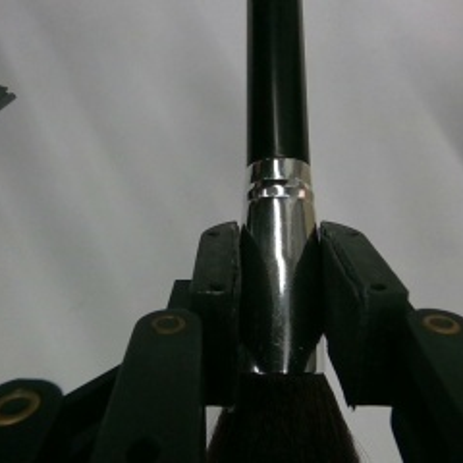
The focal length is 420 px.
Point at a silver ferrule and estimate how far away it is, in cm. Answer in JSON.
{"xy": [280, 315], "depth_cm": 7.9}
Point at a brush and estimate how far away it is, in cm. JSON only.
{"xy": [280, 427], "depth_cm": 6.9}
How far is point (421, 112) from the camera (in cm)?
20.9
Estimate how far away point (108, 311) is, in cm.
20.1
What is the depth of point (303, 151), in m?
0.09
